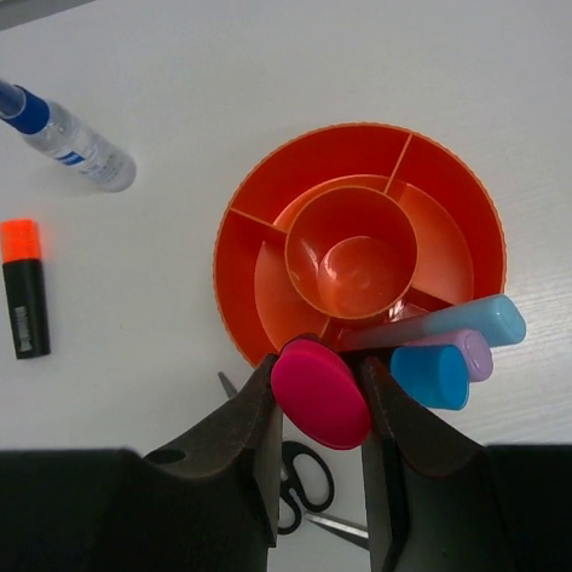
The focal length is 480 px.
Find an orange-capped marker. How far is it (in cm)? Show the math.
Location: (21, 244)
Endpoints: (17, 221), (31, 357)
Size in pixels = √((31 − 17)² + (357 − 221)²) = 137 px
Actual size ≈ 10.3 cm
Depth = focal length × actual size / size in pixels = 480 × 10.3 / 137 = 36.1 cm
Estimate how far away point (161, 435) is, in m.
0.336
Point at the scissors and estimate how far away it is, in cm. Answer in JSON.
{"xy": [292, 450], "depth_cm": 32.1}
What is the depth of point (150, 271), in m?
0.353
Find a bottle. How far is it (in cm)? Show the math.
Location: (45, 123)
Endpoints: (32, 147), (61, 105)
Size in pixels = √((61 − 32)² + (147 − 105)²) = 51 px
Actual size ≈ 3.1 cm
Depth = focal length × actual size / size in pixels = 480 × 3.1 / 51 = 29.2 cm
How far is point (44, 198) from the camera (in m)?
0.370
